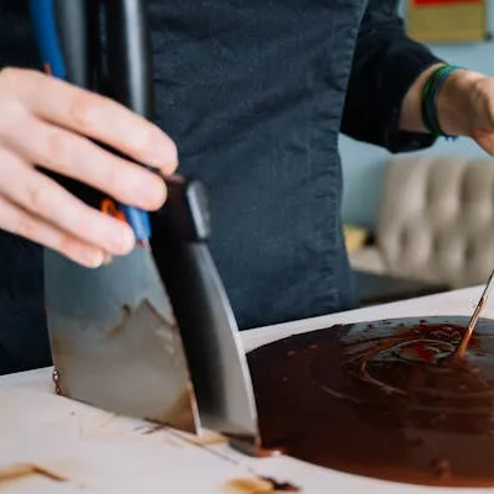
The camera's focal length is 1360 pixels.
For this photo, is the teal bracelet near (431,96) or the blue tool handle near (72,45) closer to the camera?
the blue tool handle

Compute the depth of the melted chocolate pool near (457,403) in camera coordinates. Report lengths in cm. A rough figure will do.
approx. 93 centimeters

